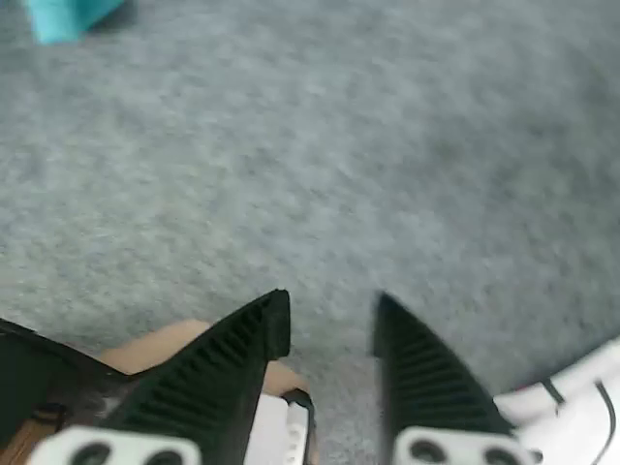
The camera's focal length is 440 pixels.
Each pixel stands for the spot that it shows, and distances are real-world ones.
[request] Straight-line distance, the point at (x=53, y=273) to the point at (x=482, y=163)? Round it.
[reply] around 22cm
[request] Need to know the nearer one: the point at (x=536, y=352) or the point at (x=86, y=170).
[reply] the point at (x=86, y=170)
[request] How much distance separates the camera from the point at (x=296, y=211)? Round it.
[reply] around 21cm
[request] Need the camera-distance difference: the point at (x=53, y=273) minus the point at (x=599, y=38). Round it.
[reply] around 5cm
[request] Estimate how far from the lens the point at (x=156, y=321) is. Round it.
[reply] around 24cm
